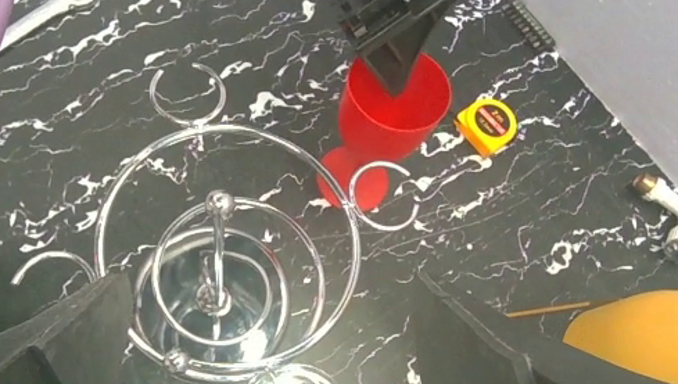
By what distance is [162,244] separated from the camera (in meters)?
0.558

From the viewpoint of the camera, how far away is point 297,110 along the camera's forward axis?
64.9cm

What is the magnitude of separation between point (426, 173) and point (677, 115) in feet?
0.902

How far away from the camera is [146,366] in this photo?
517 mm

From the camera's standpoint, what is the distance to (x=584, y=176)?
69.4cm

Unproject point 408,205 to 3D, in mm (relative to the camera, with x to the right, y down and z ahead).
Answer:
(70, 15, 634)

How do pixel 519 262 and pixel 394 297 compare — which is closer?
pixel 394 297

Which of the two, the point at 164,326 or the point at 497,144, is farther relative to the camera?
the point at 497,144

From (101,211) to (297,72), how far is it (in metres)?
0.259

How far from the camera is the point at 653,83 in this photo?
2.239 feet

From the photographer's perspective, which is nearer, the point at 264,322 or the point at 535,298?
the point at 264,322

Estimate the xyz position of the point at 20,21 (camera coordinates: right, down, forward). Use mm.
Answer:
(-343, -184, 617)

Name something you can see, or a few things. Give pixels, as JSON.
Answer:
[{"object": "silver rack", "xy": [215, 204]}]

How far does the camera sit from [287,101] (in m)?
0.651

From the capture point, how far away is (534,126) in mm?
706

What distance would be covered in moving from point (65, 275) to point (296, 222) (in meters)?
0.224

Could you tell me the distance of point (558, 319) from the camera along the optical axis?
2.032 ft

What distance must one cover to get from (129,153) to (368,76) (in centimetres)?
25.4
